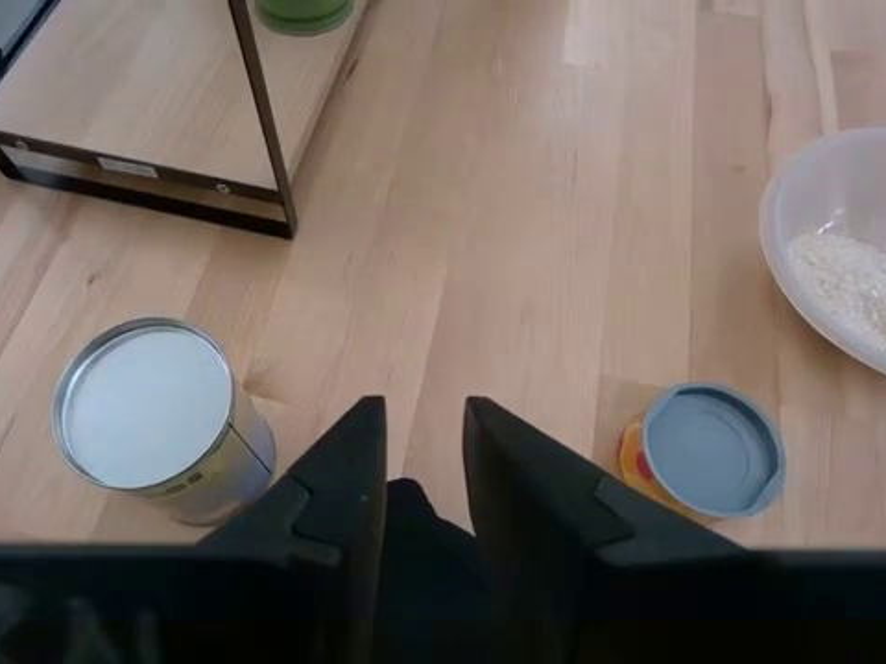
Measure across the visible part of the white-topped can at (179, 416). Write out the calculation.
True span ~ 6.2 cm
Opposite edges: (84, 476), (236, 381)
Apparent span = sqrt((236 - 84)**2 + (476 - 381)**2) = 179 px
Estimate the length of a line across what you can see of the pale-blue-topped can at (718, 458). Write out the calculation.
True span ~ 6.7 cm
Opposite edges: (641, 416), (778, 492)
Apparent span = sqrt((778 - 641)**2 + (492 - 416)**2) = 157 px
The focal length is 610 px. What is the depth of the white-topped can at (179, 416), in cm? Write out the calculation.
Distance from the camera = focal length * true span / apparent span = 610 * 6.2 / 179 = 21.1 cm
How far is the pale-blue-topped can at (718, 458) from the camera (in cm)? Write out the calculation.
Distance from the camera = focal length * true span / apparent span = 610 * 6.7 / 157 = 26.0 cm
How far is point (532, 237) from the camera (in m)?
0.367
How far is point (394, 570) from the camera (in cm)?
25.5
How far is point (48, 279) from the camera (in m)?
0.360
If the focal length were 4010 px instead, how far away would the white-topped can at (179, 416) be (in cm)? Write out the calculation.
Distance from the camera = focal length * true span / apparent span = 4010 * 6.2 / 179 = 138.9 cm
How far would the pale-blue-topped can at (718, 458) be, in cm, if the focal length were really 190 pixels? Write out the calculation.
Distance from the camera = focal length * true span / apparent span = 190 * 6.7 / 157 = 8.1 cm
